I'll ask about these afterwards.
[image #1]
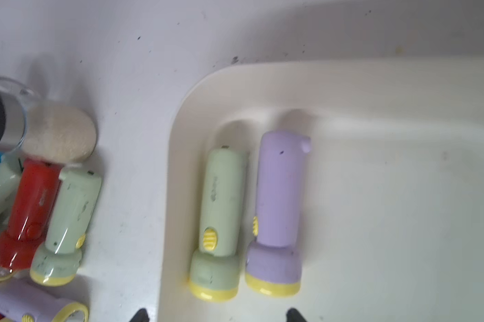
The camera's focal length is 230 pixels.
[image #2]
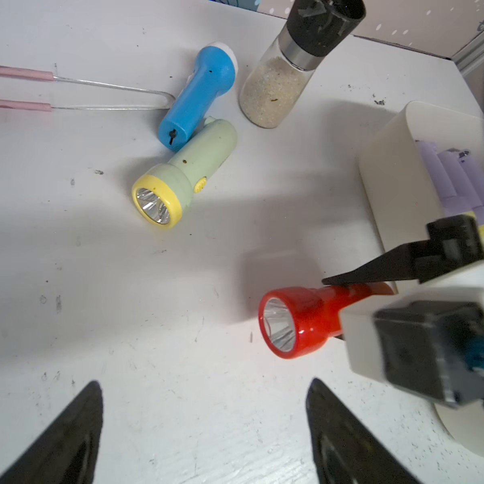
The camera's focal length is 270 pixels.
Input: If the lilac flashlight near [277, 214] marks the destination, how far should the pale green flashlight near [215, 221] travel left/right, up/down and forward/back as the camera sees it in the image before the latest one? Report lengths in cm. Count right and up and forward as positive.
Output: (+4.8, +0.7, -1.2)
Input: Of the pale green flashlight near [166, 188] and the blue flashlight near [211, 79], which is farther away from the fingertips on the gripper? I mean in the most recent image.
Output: blue flashlight
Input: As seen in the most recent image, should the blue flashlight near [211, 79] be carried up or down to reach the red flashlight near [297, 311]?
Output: down
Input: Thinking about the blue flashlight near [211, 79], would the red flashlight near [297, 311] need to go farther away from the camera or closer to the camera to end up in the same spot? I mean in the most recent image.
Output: farther
